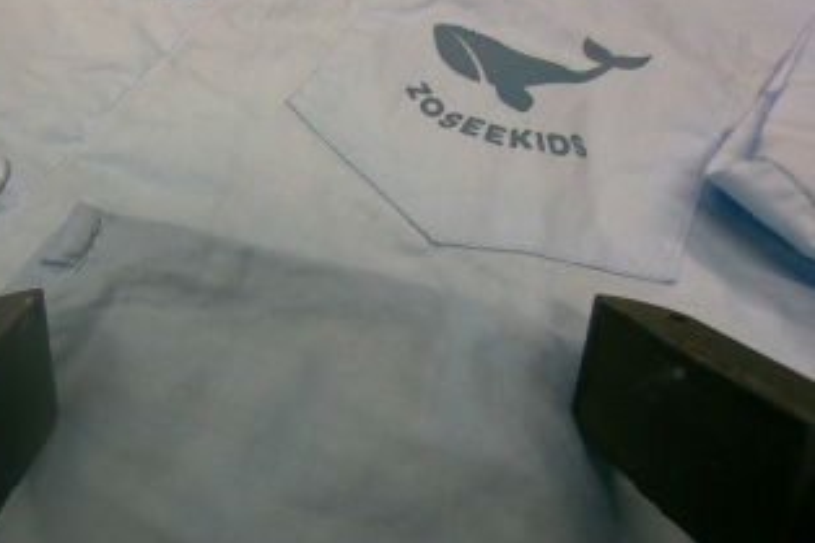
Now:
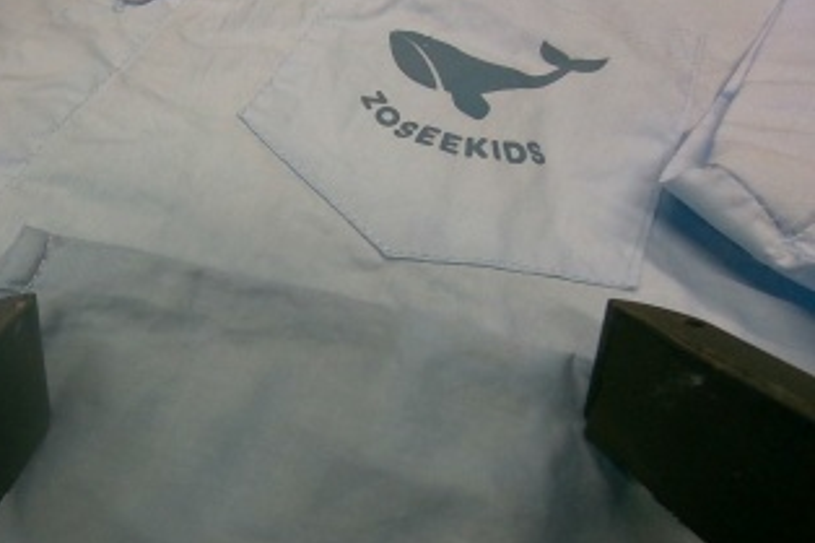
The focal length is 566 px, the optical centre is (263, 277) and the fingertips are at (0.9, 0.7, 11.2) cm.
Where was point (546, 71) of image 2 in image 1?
[589, 66]
